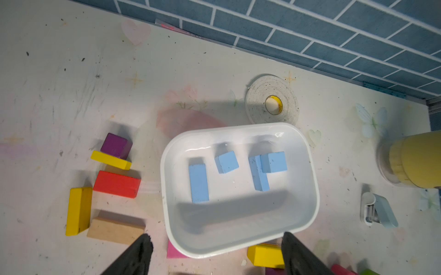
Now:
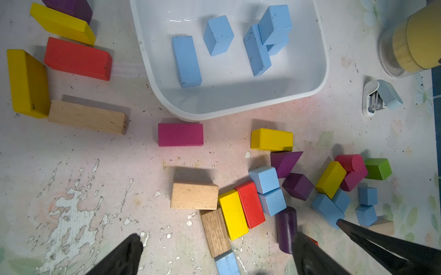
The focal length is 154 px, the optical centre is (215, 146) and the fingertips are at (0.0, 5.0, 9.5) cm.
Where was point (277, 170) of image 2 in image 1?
out of view
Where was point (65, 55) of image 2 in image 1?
[108, 183]
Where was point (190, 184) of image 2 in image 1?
out of view
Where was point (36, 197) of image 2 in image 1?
out of view
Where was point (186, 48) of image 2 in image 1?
[199, 174]
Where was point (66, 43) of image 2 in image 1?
[110, 174]
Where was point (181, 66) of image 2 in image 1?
[193, 189]
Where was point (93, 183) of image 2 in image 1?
out of view
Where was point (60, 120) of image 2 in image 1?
[95, 236]
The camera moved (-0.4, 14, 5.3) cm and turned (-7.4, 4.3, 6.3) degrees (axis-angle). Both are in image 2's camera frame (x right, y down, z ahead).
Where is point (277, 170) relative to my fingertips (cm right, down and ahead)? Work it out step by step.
In image 1: out of view, so can't triangulate
Estimated depth ≈ 24.5 cm
Right of the camera ≈ 9.9 cm
Down from the camera ≈ 3.5 cm
From the fingertips = (right, down, depth) - fingertips = (9.9, 3.5, 24.5) - (0.0, 5.0, 9.5) = (9.9, -1.5, 15.0) cm
Is that point where the fingertips would close? no
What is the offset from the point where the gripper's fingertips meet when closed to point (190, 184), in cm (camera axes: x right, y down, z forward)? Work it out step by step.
In image 1: out of view, so can't triangulate
Estimated depth ≈ 19.6 cm
Right of the camera ≈ -3.2 cm
Down from the camera ≈ 4.4 cm
From the fingertips = (right, down, depth) - fingertips = (-3.2, 4.4, 19.6) - (0.0, 5.0, 9.5) = (-3.2, -0.6, 10.1) cm
Is that point where the fingertips would close? no
